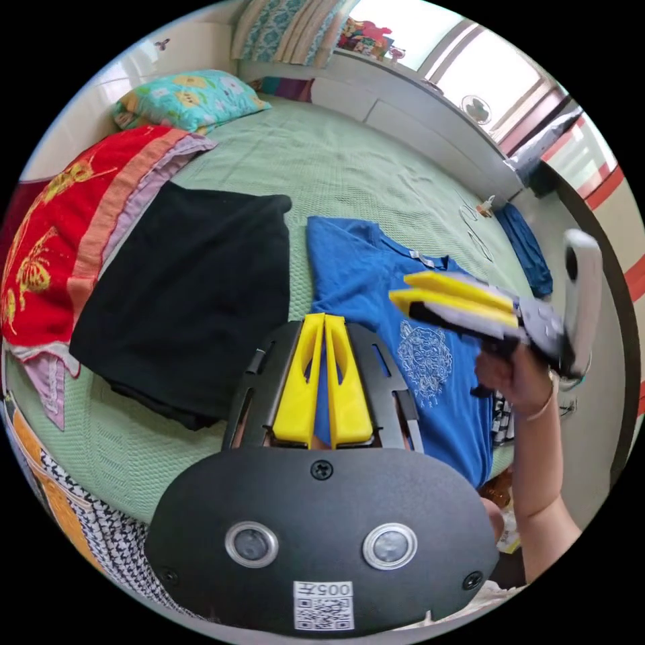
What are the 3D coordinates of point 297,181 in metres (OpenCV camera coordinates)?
(-0.070, -0.377, 0.399)

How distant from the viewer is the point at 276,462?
48mm

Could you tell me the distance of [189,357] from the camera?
0.197 m

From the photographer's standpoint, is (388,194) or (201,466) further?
(388,194)

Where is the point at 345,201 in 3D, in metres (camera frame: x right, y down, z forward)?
(0.052, -0.317, 0.413)

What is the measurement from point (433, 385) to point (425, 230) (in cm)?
46.3

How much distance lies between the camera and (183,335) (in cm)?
20.3

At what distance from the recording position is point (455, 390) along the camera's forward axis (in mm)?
349

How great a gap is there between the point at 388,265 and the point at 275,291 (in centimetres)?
23.3

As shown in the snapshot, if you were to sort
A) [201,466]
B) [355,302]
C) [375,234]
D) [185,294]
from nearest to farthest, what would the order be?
1. [201,466]
2. [185,294]
3. [355,302]
4. [375,234]

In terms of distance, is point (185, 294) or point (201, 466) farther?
point (185, 294)

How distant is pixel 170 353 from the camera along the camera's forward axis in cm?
18.8

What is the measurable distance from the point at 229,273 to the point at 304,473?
0.900ft

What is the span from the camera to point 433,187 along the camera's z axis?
0.765m

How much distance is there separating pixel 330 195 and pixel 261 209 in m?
0.201

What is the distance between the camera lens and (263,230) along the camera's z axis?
0.285 m

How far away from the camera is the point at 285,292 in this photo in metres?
0.268

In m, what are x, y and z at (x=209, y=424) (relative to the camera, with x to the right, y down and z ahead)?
(-0.149, 0.125, 0.197)

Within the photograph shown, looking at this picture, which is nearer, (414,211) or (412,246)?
(412,246)

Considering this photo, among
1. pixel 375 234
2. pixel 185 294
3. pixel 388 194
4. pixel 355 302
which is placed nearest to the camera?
pixel 185 294

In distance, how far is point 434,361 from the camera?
0.348 metres

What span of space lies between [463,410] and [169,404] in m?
0.545

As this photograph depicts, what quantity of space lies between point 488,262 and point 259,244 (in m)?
0.933
